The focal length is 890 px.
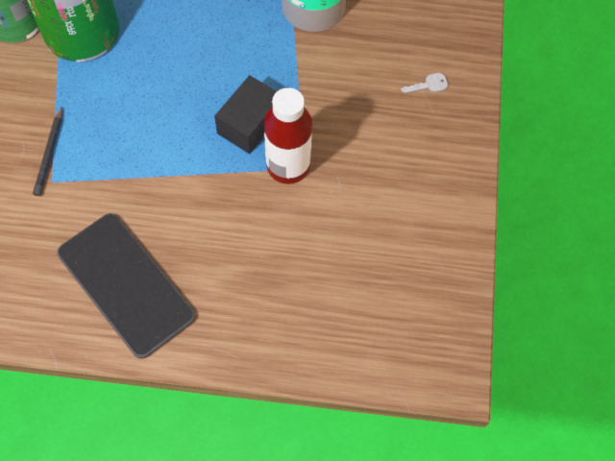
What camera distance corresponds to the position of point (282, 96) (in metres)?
0.857

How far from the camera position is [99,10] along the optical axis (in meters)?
0.960

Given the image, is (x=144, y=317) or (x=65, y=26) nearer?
(x=144, y=317)

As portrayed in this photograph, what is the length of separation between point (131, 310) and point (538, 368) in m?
1.061

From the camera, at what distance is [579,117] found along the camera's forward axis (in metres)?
1.959

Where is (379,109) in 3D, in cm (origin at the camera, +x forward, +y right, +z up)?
(100.4, 8.1, 13.7)

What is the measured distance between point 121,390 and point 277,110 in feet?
3.278

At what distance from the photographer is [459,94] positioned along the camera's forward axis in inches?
39.91

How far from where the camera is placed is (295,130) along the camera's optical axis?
872 millimetres

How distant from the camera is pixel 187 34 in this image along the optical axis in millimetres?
1039

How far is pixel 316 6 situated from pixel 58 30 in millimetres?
284

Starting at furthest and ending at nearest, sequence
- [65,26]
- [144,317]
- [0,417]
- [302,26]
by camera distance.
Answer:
[0,417], [302,26], [65,26], [144,317]

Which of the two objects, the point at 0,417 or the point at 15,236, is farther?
the point at 0,417

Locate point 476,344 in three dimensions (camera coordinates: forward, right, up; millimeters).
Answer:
(895, 170, -115)

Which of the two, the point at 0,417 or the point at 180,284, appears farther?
the point at 0,417

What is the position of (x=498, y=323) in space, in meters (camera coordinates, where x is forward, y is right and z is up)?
(1.765, 0.378, -0.184)

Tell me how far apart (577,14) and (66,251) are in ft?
5.049

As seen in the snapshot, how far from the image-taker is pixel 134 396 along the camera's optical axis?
1693 mm

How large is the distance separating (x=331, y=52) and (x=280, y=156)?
19.0 centimetres

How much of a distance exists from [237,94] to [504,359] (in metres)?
0.984

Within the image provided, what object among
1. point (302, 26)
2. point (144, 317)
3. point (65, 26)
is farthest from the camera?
point (302, 26)

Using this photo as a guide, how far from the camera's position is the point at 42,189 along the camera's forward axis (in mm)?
950

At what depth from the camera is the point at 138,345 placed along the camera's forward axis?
2.887 ft
